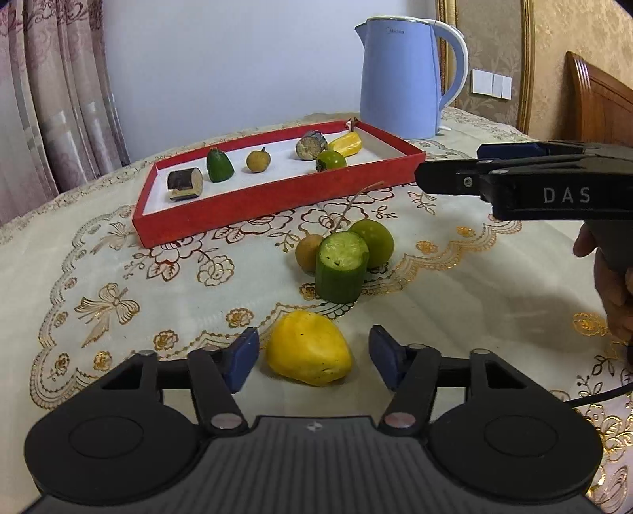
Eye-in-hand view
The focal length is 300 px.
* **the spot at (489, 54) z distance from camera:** 701 mm
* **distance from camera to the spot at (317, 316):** 160 mm
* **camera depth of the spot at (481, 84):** 775 mm
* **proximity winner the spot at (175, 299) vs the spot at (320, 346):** the spot at (320, 346)
